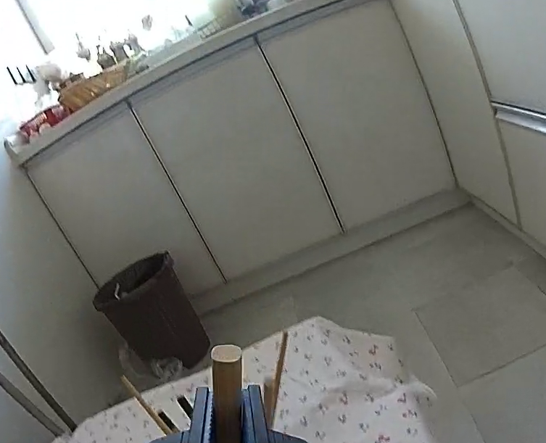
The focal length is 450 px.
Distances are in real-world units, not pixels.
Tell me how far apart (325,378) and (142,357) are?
0.79 m

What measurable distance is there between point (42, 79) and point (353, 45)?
48.76 inches

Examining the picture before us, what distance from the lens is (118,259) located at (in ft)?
4.53

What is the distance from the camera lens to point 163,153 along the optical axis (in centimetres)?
127.8

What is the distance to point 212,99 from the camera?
1237 mm

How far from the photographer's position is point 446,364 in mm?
845

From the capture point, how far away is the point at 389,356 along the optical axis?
0.63m

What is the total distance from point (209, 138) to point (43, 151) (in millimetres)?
519

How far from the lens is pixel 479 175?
1.15 metres

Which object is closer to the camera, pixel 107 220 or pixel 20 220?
pixel 20 220

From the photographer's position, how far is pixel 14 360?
78.2cm

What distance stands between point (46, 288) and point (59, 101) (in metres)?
0.63

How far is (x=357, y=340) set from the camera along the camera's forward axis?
2.164ft

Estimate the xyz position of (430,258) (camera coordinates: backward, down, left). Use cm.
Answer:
(-122.5, 9.4, -45.1)

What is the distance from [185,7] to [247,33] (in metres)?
0.57

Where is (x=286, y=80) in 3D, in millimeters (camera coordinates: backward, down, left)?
(-1230, -403, -42)

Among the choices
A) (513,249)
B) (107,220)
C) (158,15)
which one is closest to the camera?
(513,249)

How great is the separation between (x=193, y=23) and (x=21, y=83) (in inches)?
27.26

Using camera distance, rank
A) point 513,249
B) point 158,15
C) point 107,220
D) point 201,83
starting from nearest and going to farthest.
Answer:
point 513,249, point 201,83, point 107,220, point 158,15

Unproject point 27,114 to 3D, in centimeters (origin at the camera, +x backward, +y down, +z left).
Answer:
(-143.0, -42.5, 87.4)

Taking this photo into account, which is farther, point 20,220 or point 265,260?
point 265,260

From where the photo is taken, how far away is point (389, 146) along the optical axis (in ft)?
4.31
